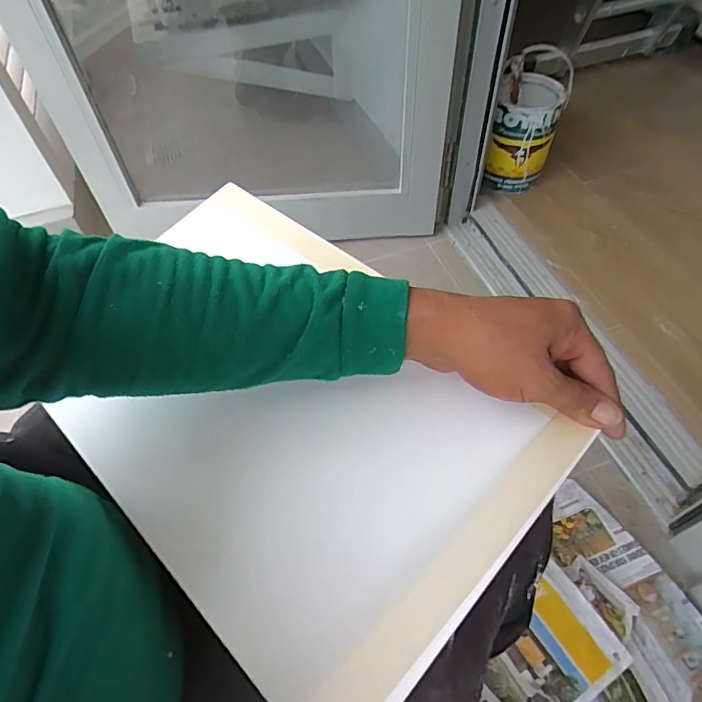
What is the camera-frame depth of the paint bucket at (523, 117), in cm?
104.3
